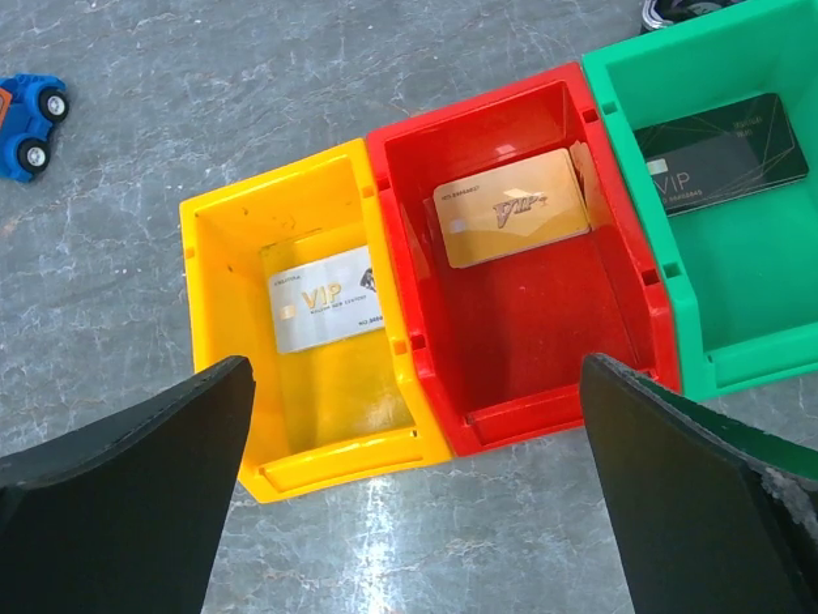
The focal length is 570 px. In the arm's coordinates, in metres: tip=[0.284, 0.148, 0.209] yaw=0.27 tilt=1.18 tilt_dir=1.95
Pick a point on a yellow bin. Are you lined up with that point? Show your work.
Yellow bin: at (314, 408)
Where the gripper would land if it went straight down: (495, 415)
Gap right in the image ≈ -0.122 m
Gap up in the image ≈ 0.010 m
Image right, in the arm's axes = (cos(yaw), sin(yaw)) = (cos(0.27), sin(0.27)) = (0.964, 0.267)
Image up, in the arm's axes = (-sin(yaw), cos(yaw)) = (-0.267, 0.964)
Move = gap right × image right + gap up × image up = -0.122 × (0.964, 0.267) + 0.010 × (-0.267, 0.964) = (-0.120, -0.023) m
Goal = tip + move = (0.284, 0.148) + (-0.120, -0.023) = (0.164, 0.125) m
Distance to move = √((-0.120)² + (-0.023)²) = 0.122 m
Lined up (within 0.02 m)? 0.122 ≥ 0.02, so no
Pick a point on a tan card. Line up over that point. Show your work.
Tan card: at (510, 209)
Where the gripper would land if it went straight down: (495, 415)
Gap right in the image ≈ 0.011 m
Gap up in the image ≈ 0.126 m
Image right, in the arm's axes = (cos(yaw), sin(yaw)) = (cos(0.27), sin(0.27)) = (0.964, 0.267)
Image up, in the arm's axes = (-sin(yaw), cos(yaw)) = (-0.267, 0.964)
Move = gap right × image right + gap up × image up = 0.011 × (0.964, 0.267) + 0.126 × (-0.267, 0.964) = (-0.023, 0.124) m
Goal = tip + move = (0.284, 0.148) + (-0.023, 0.124) = (0.261, 0.272) m
Distance to move = √((-0.023)² + 0.124²) = 0.126 m
Lined up before moving (within 0.02 m)? 0.126 ≥ 0.02, so no
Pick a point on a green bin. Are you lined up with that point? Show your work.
Green bin: at (813, 268)
Where the gripper would land if it went straight down: (495, 415)
Gap right in the image ≈ 0.172 m
Gap up in the image ≈ 0.077 m
Image right, in the arm's axes = (cos(yaw), sin(yaw)) = (cos(0.27), sin(0.27)) = (0.964, 0.267)
Image up, in the arm's axes = (-sin(yaw), cos(yaw)) = (-0.267, 0.964)
Move = gap right × image right + gap up × image up = 0.172 × (0.964, 0.267) + 0.077 × (-0.267, 0.964) = (0.145, 0.120) m
Goal = tip + move = (0.284, 0.148) + (0.145, 0.120) = (0.429, 0.268) m
Distance to move = √(0.145² + 0.120²) = 0.188 m
Lined up (within 0.02 m)? 0.188 ≥ 0.02, so no
